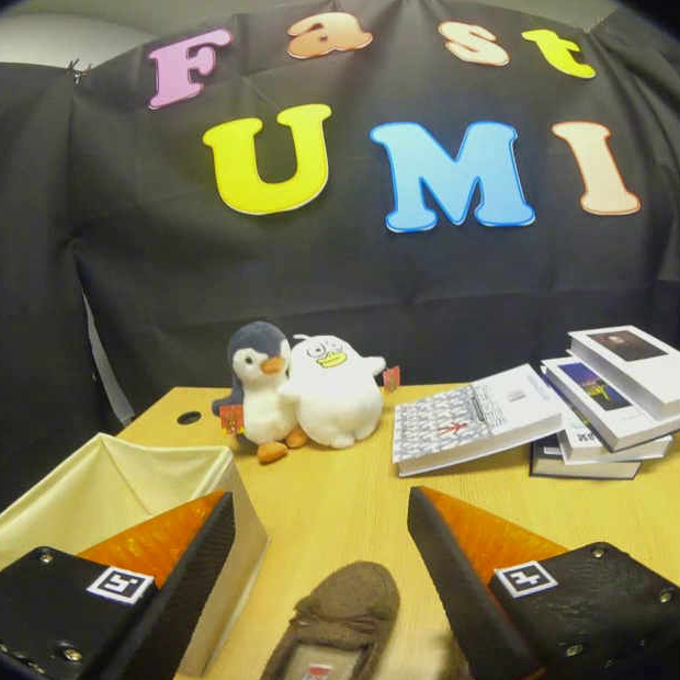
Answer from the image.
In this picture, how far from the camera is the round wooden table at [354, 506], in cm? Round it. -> 43
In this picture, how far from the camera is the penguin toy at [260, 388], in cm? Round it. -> 56
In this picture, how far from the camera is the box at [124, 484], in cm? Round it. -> 37
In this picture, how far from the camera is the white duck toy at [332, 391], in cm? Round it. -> 55
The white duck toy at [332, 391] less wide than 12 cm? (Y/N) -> N
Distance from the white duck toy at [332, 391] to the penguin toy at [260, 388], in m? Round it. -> 0.11
